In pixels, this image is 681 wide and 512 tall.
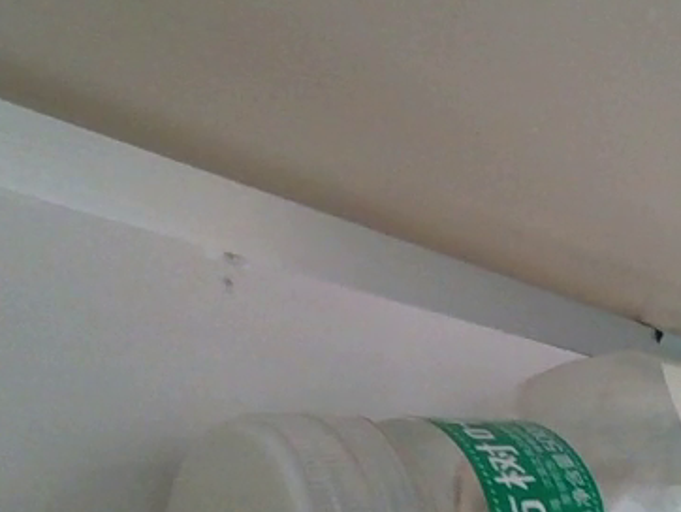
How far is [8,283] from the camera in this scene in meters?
0.117

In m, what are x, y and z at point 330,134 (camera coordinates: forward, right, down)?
(0.166, -0.002, -0.027)

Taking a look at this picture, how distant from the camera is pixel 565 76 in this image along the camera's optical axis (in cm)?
15.0

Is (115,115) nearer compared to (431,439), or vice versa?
(431,439)

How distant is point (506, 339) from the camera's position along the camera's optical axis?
19.6cm

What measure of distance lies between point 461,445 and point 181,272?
6.0cm

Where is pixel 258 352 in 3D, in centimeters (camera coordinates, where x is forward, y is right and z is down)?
(14.2, -1.5, 1.8)

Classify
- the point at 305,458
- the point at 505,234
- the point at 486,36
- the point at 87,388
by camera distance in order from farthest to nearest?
the point at 505,234 > the point at 486,36 > the point at 87,388 > the point at 305,458

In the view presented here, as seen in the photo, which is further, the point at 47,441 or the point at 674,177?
the point at 674,177

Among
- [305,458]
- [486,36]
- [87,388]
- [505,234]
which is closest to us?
[305,458]

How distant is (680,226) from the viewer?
0.708 ft

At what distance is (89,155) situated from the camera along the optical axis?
0.142 meters

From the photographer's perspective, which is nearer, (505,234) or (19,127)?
(19,127)

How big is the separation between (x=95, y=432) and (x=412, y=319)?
0.080 metres

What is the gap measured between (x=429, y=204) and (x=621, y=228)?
6.4 centimetres

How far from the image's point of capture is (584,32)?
0.138m

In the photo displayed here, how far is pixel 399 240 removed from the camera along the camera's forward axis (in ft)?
0.641

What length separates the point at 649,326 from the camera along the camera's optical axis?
301 millimetres

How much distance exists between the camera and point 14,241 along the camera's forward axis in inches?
4.73

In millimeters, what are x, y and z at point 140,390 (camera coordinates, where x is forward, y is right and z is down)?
(124, -32, 22)

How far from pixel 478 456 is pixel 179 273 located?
0.205 ft

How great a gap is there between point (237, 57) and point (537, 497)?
3.71 inches

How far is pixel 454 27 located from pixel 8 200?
81 millimetres
